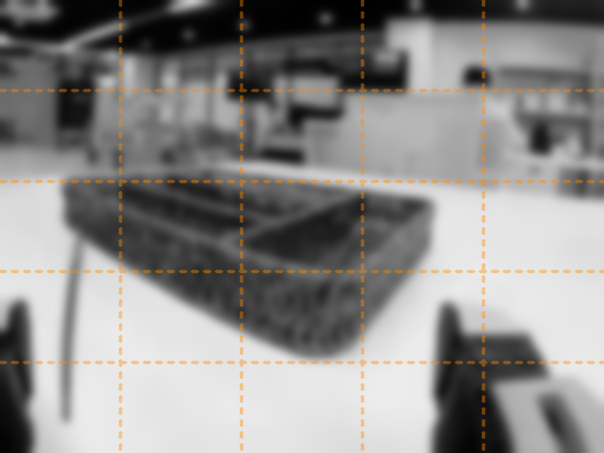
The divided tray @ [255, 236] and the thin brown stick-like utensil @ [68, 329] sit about 149 millimetres from each other.
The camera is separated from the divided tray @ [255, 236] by 272 millimetres.
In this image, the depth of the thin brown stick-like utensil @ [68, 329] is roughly 188 millimetres.
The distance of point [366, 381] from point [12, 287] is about 252 millimetres.
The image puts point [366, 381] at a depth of 190 millimetres.
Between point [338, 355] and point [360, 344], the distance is 19 millimetres.
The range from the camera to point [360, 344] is 223 millimetres.
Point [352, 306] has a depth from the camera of 205 millimetres.
